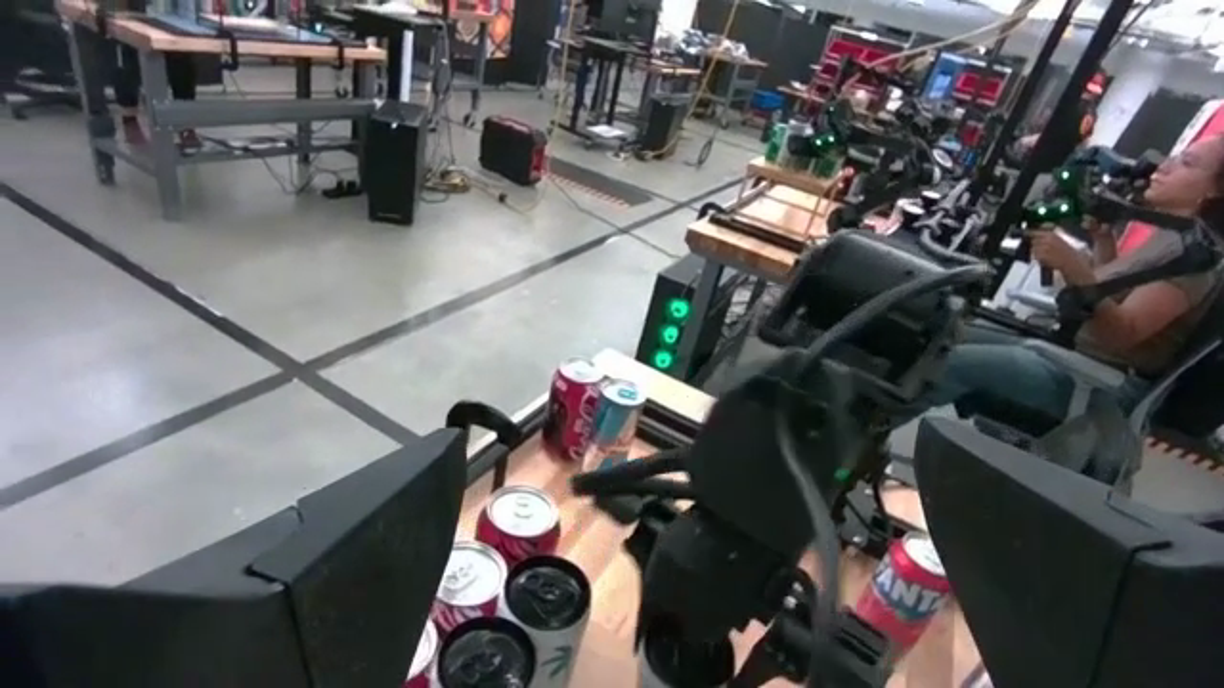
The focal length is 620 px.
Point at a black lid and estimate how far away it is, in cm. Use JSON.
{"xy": [546, 583], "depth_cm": 38.4}
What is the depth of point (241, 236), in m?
3.031
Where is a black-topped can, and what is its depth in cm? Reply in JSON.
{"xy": [486, 652], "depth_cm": 33.6}
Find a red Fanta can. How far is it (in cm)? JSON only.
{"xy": [903, 599], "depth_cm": 59.9}
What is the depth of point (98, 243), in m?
2.679
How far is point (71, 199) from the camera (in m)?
2.947
